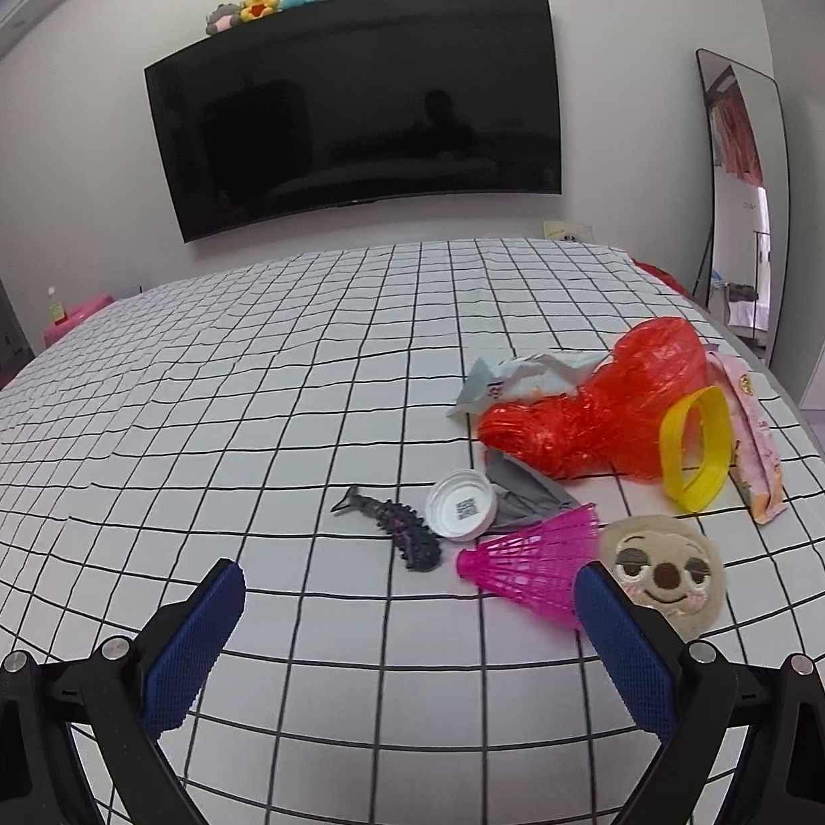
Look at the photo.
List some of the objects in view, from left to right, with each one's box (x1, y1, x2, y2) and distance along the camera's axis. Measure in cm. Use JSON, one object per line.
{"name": "white bottle cap", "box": [425, 469, 498, 541], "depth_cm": 22.7}
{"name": "white plastic packet", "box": [448, 352, 607, 417], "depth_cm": 24.7}
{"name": "pink shuttlecock", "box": [456, 504, 598, 628], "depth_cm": 17.3}
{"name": "red plastic bag", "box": [477, 317, 708, 479], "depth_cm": 21.4}
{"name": "gray cloth", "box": [485, 449, 579, 534], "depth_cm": 21.7}
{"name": "beige sloth face plush", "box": [599, 516, 726, 642], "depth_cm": 14.7}
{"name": "yellow ring", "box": [660, 386, 733, 513], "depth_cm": 21.4}
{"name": "pink snack wrapper", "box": [706, 351, 786, 524], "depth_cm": 19.6}

